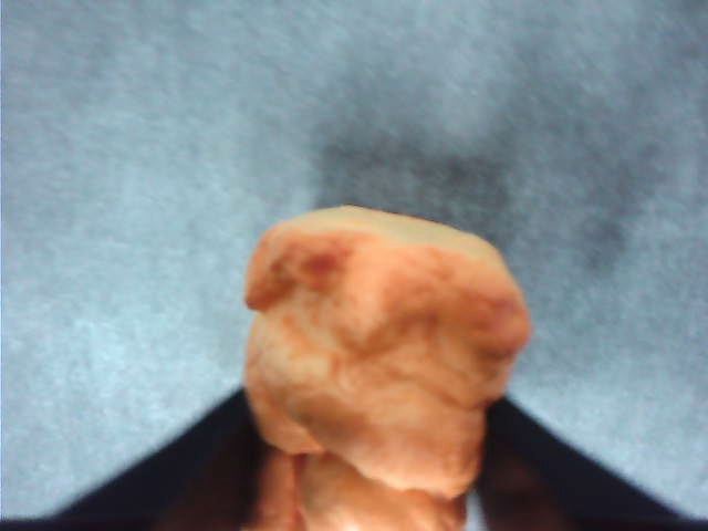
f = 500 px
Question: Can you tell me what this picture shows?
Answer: A lumpy golden-orange item that looks like bread sits between the dark, blurry fingers of a gripper, above a blue-grey surface.

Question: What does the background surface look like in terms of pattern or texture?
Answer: It looks mottled and slightly grainy, with lighter and darker patches.

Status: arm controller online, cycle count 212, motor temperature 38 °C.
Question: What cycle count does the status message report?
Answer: 212 cycles

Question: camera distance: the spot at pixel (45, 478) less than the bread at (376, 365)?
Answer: No

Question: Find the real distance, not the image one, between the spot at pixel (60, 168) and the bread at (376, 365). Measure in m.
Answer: 0.109 metres

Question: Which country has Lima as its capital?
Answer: Lima is the capital of Peru.

